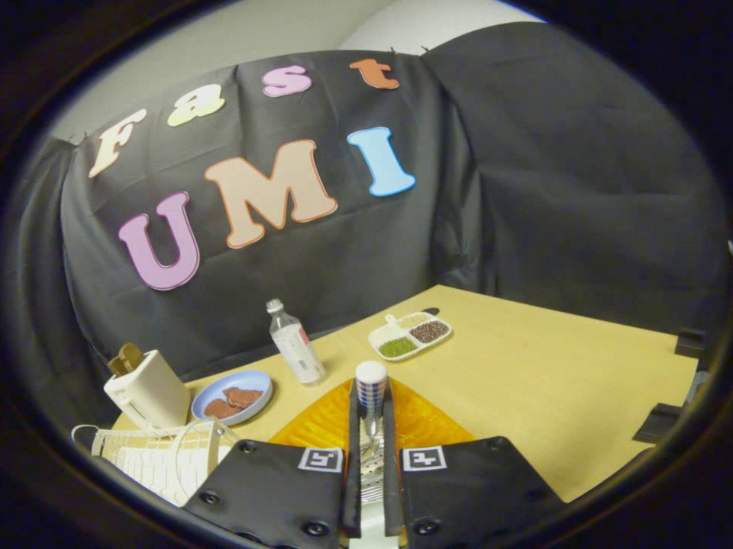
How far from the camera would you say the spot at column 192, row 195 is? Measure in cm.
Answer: around 60.6 cm
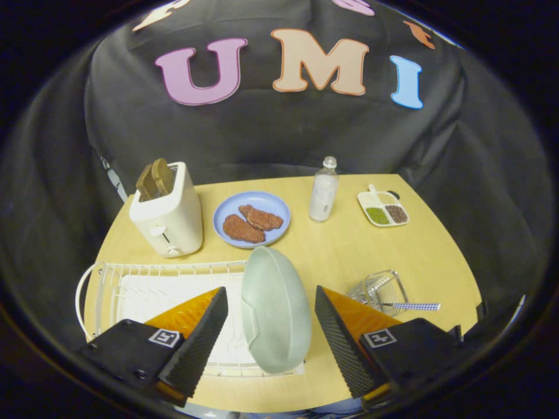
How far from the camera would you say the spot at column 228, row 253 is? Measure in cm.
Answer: around 42.8 cm
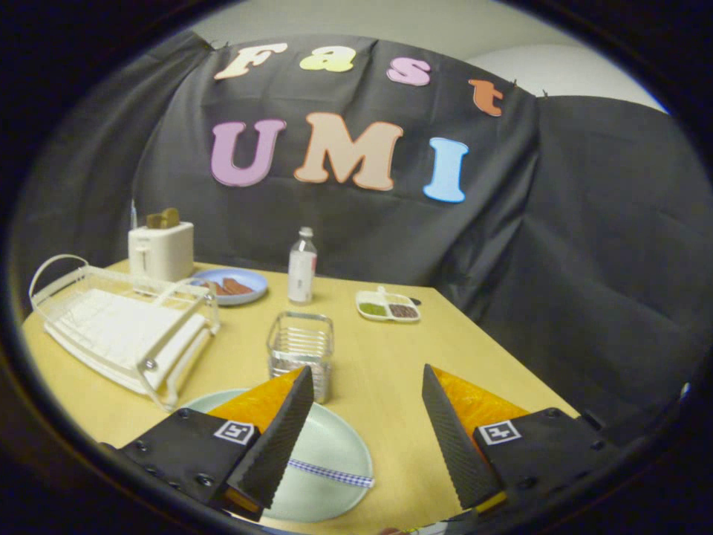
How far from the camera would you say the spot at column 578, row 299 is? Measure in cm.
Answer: around 55.6 cm
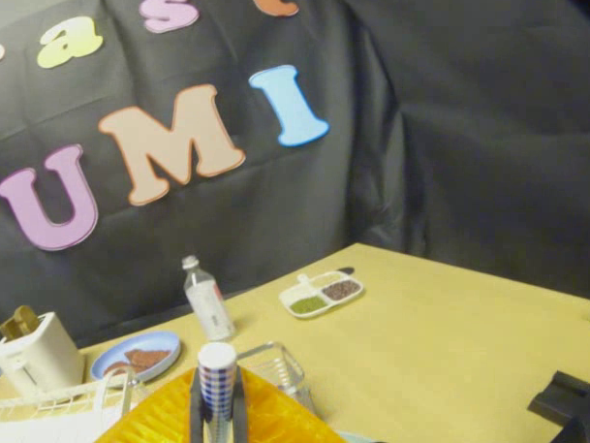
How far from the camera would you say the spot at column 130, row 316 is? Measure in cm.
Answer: around 81.3 cm
